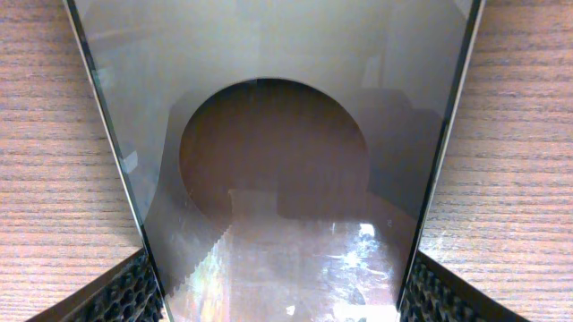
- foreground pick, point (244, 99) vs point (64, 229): point (244, 99)
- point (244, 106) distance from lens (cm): 6.5
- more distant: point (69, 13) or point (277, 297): point (277, 297)
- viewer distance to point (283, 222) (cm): 7.9
